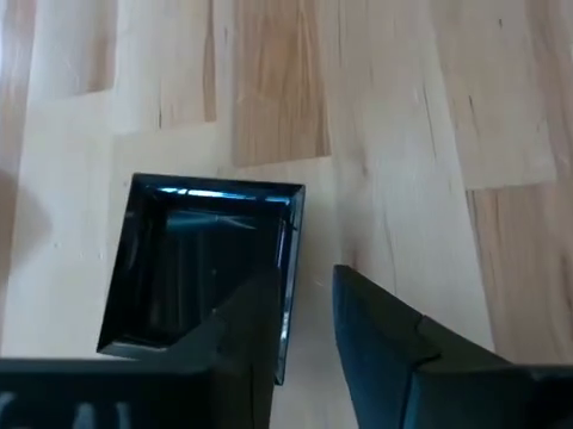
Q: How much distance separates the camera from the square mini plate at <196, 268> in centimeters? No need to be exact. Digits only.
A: 14
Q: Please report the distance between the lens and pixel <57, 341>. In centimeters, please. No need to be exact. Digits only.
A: 14
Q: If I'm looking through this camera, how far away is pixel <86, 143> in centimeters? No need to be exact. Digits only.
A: 16
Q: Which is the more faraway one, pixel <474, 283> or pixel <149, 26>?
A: pixel <149, 26>
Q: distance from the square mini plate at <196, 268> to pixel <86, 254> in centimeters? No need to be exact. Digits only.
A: 5
